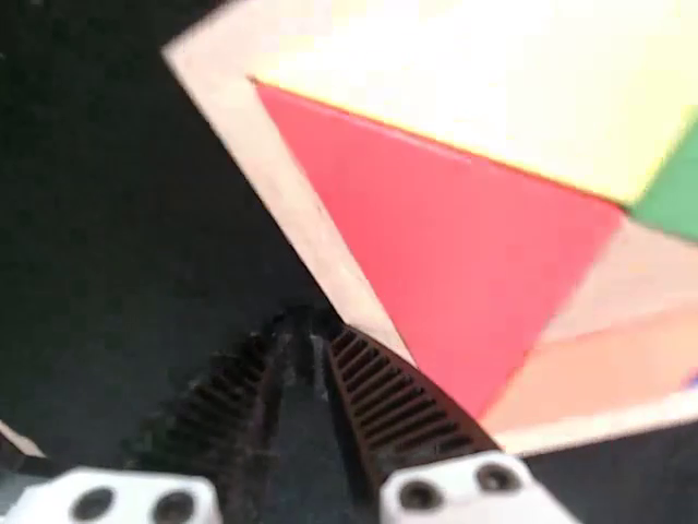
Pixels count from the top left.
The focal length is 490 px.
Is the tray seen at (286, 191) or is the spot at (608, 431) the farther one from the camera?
The spot at (608, 431).
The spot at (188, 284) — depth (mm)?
About 117 mm.
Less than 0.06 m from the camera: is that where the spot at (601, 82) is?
No.
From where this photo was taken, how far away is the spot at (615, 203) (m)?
About 0.103 m.
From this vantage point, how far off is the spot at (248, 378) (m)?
About 0.101 m.
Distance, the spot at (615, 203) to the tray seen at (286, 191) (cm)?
About 6.8 cm.
